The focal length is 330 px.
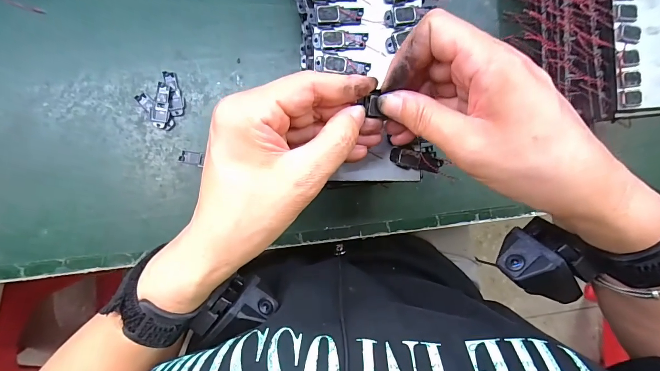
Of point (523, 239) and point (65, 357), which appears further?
point (65, 357)

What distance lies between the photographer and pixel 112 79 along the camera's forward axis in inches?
11.91

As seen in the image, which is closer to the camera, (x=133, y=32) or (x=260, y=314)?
(x=260, y=314)

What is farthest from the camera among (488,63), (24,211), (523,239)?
(24,211)

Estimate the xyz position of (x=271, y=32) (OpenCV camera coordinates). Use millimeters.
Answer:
(-55, -146, 318)

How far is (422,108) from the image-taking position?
188mm

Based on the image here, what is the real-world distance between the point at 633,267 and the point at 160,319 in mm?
264

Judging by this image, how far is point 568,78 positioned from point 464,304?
21.9 cm

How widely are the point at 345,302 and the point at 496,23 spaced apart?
1.001ft

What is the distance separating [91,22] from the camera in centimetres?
30.1

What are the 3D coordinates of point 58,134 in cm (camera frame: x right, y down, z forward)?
(-24.4, -4.6, 30.0)

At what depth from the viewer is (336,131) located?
184mm

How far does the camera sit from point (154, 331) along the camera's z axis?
19.8cm

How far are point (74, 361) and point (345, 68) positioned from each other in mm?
278

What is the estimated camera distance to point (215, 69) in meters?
0.311

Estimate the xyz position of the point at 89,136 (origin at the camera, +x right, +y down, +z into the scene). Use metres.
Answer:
(-0.217, -0.045, 0.302)

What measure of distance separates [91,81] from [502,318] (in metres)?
0.380

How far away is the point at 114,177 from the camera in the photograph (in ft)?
0.994

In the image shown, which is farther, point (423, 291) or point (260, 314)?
point (423, 291)

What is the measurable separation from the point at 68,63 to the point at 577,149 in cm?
38.8

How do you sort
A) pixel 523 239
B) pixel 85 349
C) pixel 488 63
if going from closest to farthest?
pixel 488 63, pixel 523 239, pixel 85 349

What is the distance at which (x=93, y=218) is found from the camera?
0.997ft

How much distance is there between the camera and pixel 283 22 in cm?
31.9
